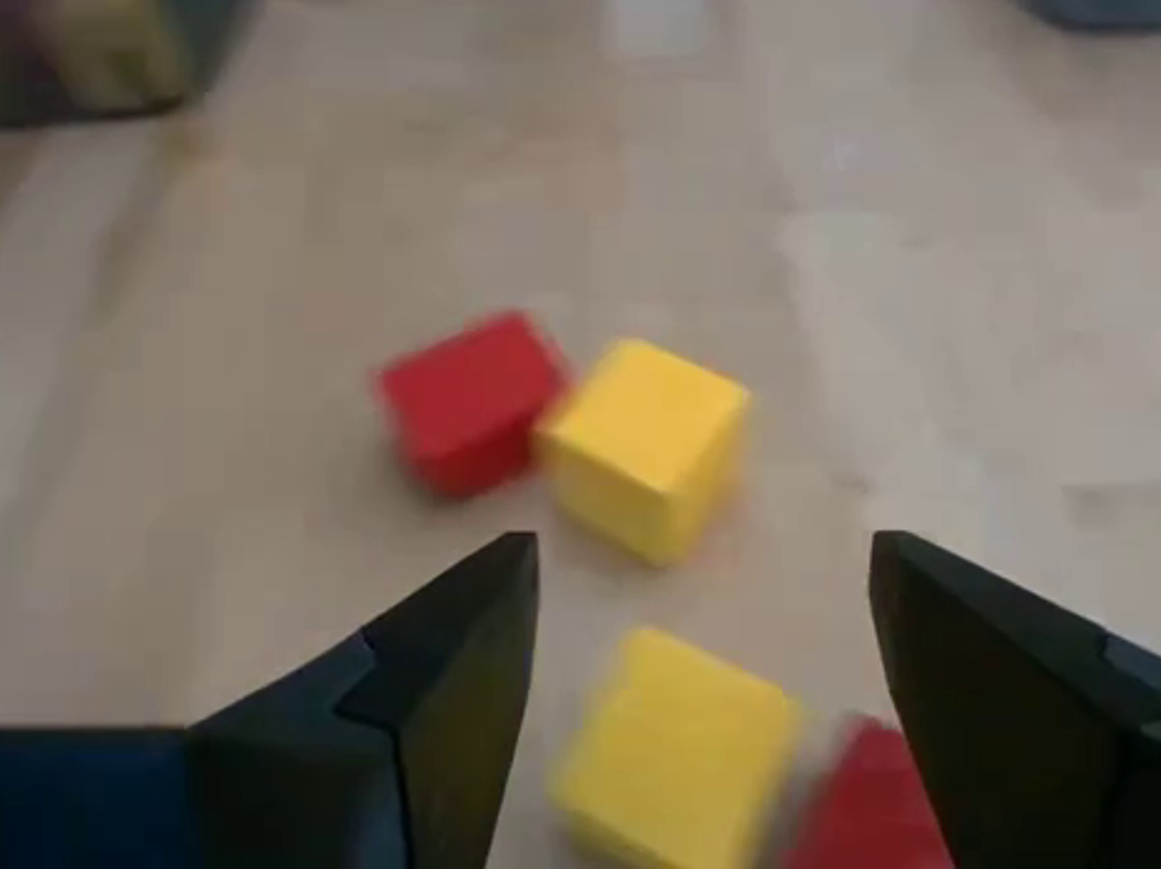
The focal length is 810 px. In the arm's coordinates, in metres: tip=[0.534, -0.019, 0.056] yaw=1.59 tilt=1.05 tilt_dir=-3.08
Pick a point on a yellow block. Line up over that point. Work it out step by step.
Yellow block: pixel (673, 750)
Where the gripper would land: (702, 645)
Gap right in the image ≈ -0.005 m
Gap up in the image ≈ -0.016 m
Image right, in the arm's axes = (cos(yaw), sin(yaw)) = (cos(1.59), sin(1.59)) = (-0.019, 1.000)
Image up, in the arm's axes = (-sin(yaw), cos(yaw)) = (-1.000, -0.019)
Move = gap right · image right + gap up · image up = -0.005 · (-0.019, 1.000) + (-0.016) · (-1.000, -0.019) = (0.016, -0.005) m
Goal = tip + move = (0.534, -0.019) + (0.016, -0.005) = (0.550, -0.024) m
Length of the move = √(0.016² + (-0.005)²) = 0.017 m
Already lined up (within 0.02 m)? 0.017 < 0.02, so yes
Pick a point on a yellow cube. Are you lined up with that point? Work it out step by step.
Yellow cube: pixel (644, 446)
Where the gripper would land: (702, 645)
Gap right in the image ≈ -0.008 m
Gap up in the image ≈ 0.039 m
Image right, in the arm's axes = (cos(yaw), sin(yaw)) = (cos(1.59), sin(1.59)) = (-0.019, 1.000)
Image up, in the arm's axes = (-sin(yaw), cos(yaw)) = (-1.000, -0.019)
Move = gap right · image right + gap up · image up = -0.008 · (-0.019, 1.000) + 0.039 · (-1.000, -0.019) = (-0.039, -0.009) m
Goal = tip + move = (0.534, -0.019) + (-0.039, -0.009) = (0.495, -0.028) m
Length of the move = √((-0.039)² + (-0.009)²) = 0.040 m
Lined up (within 0.02 m)? 0.040 ≥ 0.02, so no
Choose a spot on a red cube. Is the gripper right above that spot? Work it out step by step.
Red cube: pixel (469, 399)
Where the gripper would land: (702, 645)
Gap right in the image ≈ -0.046 m
Gap up in the image ≈ 0.059 m
Image right, in the arm's axes = (cos(yaw), sin(yaw)) = (cos(1.59), sin(1.59)) = (-0.019, 1.000)
Image up, in the arm's axes = (-sin(yaw), cos(yaw)) = (-1.000, -0.019)
Move = gap right · image right + gap up · image up = -0.046 · (-0.019, 1.000) + 0.059 · (-1.000, -0.019) = (-0.058, -0.047) m
Goal = tip + move = (0.534, -0.019) + (-0.058, -0.047) = (0.476, -0.066) m
Length of the move = √((-0.058)² + (-0.047)²) = 0.075 m
Lined up (within 0.02 m)? 0.075 ≥ 0.02, so no
